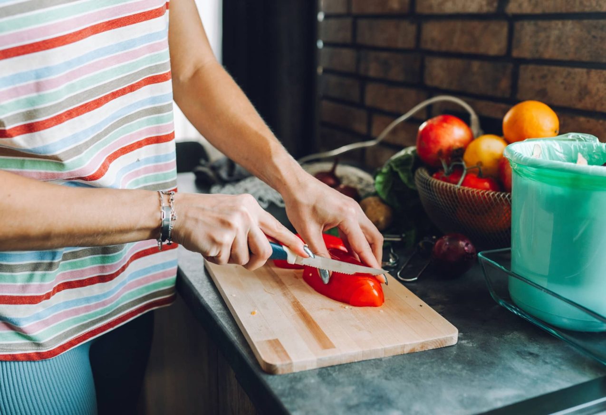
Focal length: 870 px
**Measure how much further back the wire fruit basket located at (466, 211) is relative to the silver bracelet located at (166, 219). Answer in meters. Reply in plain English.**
Something like 0.189 m.

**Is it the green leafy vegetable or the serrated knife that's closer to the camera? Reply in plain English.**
Going with the serrated knife.

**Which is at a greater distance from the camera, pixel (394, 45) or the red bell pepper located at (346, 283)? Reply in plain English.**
Pixel (394, 45).

